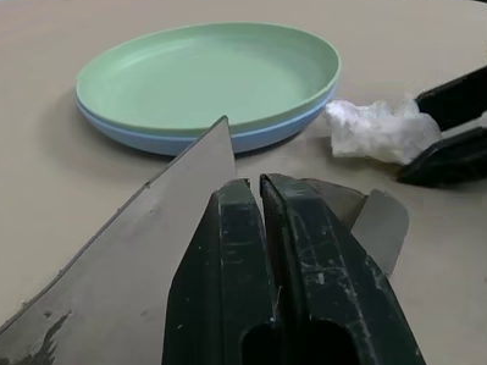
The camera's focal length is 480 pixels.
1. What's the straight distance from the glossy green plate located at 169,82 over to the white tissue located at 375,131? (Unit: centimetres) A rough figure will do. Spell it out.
seventeen centimetres
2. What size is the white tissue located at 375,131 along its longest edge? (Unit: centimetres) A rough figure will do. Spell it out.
six centimetres
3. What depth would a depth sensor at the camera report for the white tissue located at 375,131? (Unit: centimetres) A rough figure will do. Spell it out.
twenty-six centimetres
